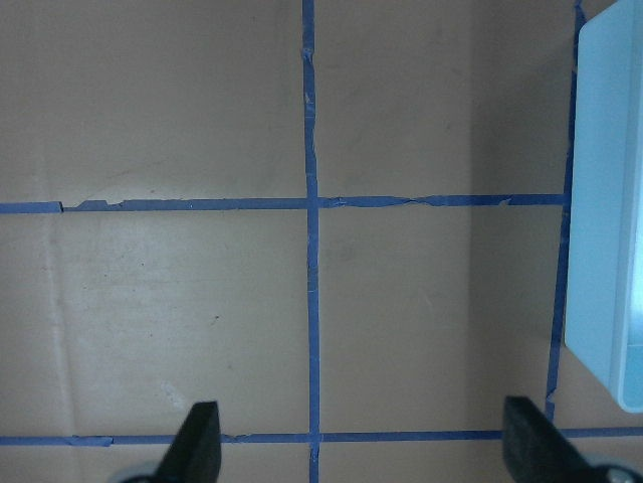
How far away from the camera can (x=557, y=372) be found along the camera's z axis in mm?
465

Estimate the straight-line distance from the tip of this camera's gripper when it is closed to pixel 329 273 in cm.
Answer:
28.8

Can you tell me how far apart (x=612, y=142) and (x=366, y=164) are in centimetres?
19.7

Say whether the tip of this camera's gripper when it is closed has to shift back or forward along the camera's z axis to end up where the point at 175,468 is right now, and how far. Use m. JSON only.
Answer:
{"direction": "back", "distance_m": 0.049}

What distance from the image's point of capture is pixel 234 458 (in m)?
0.482

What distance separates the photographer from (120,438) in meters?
0.478

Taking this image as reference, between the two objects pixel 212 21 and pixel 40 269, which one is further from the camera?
pixel 40 269

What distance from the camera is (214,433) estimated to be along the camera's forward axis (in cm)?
13.9

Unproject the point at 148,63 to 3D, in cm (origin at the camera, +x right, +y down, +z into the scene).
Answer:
(-15.5, -15.6, 41.1)

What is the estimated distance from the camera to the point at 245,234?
1.442ft

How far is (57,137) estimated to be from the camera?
16.65 inches

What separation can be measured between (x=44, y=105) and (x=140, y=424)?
32.0 cm

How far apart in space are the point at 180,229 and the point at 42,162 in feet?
0.453

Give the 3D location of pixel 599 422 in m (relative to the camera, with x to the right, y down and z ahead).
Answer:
(0.282, 0.185, 0.476)

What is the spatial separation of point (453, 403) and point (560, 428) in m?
0.115

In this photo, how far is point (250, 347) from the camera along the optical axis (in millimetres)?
460

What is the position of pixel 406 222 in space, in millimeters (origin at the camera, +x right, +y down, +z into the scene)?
(77, -17, 438)

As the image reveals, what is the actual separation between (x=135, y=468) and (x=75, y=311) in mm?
176

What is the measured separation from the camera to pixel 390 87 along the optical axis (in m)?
0.415

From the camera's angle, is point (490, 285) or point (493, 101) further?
point (490, 285)

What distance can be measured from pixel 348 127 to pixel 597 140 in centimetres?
20.9

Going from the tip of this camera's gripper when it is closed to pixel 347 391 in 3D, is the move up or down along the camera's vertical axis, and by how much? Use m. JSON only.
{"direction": "down", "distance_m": 0.093}

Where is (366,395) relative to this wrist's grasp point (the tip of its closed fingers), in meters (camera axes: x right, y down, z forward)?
(0.031, 0.097, 0.309)

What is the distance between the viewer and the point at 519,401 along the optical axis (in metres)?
0.138

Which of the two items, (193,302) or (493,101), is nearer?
(493,101)
